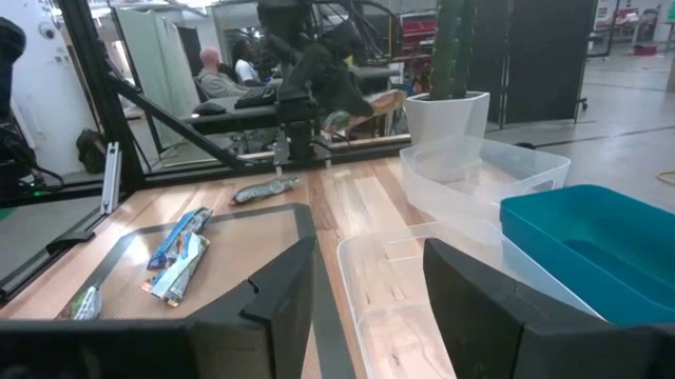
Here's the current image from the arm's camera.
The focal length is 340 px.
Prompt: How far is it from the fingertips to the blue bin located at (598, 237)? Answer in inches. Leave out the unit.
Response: 15.7

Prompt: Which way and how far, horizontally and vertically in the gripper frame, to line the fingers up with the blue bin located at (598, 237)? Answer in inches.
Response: right by 11.1 / down by 5.1

